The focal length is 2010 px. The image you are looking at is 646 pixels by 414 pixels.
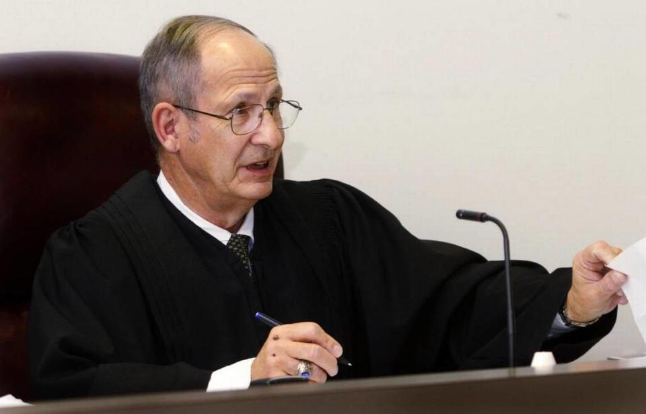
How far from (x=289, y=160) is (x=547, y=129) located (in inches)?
33.4

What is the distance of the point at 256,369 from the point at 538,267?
3.76ft

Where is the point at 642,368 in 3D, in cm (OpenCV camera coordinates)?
(40, 20, 252)

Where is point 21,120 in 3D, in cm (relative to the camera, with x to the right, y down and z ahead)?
(-69, -20, 459)

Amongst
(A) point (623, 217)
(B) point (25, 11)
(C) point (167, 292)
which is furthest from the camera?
(A) point (623, 217)

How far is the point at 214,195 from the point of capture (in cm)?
470

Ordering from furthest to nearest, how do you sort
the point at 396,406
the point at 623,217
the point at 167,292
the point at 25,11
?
the point at 623,217
the point at 25,11
the point at 167,292
the point at 396,406

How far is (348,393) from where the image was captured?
214 centimetres

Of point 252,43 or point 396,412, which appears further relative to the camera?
point 252,43

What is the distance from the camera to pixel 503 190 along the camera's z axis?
6.22 m

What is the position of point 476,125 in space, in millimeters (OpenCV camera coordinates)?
(470, -249, 6145)

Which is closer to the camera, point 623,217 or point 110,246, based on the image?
point 110,246

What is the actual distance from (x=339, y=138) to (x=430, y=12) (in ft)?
1.58

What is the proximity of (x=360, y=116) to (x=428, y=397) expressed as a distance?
12.4 feet

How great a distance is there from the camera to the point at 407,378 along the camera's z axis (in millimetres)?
2303

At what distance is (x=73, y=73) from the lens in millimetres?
4730

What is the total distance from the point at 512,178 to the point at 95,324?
2.31 m

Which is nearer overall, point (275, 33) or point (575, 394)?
point (575, 394)

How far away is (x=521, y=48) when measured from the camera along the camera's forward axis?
20.3 ft

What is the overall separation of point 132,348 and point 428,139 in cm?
202

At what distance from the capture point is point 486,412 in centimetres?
229

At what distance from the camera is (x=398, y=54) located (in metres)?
6.02

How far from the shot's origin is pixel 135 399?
2.01m
